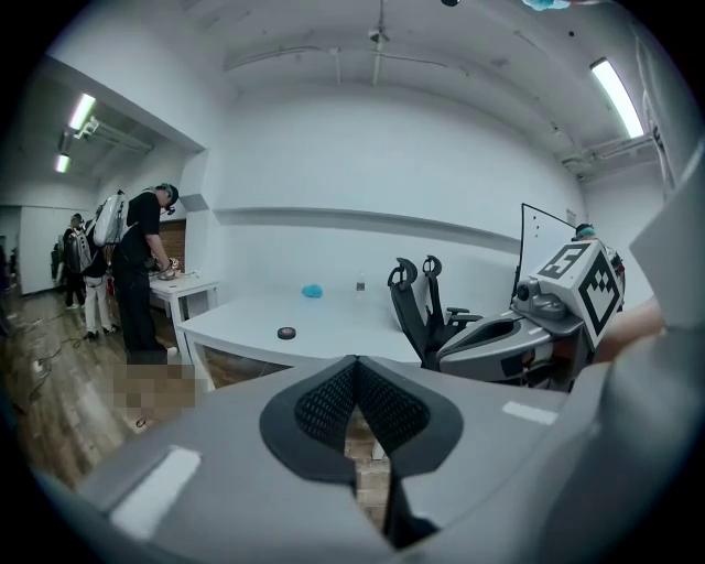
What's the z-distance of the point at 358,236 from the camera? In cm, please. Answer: 154.5 cm
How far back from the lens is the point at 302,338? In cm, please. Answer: 62.0 cm
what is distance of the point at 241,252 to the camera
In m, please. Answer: 1.588 m
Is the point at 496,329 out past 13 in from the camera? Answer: no
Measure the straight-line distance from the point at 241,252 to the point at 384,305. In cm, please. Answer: 156.9 cm
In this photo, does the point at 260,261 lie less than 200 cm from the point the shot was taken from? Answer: yes
